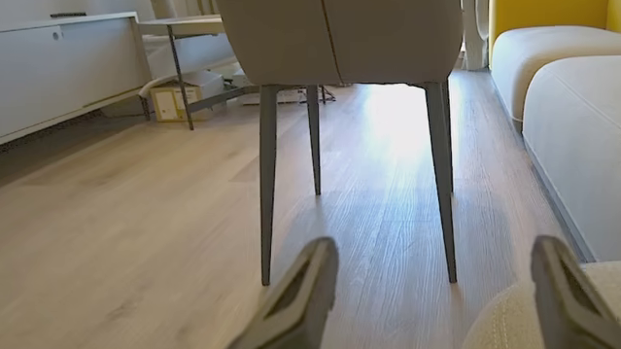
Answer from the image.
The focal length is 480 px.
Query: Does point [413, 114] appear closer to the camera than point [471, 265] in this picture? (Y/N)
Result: N
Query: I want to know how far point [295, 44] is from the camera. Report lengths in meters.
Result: 0.81m
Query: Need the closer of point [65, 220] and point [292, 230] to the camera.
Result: point [292, 230]
